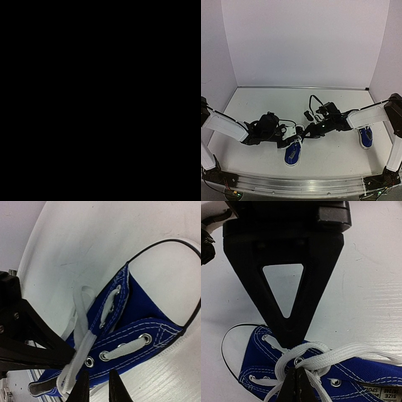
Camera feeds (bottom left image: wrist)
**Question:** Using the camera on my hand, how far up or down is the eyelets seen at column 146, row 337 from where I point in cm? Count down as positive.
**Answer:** -2.4

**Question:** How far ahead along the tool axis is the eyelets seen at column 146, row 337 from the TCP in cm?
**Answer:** 1.2

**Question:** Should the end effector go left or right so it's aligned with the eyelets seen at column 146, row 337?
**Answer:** right

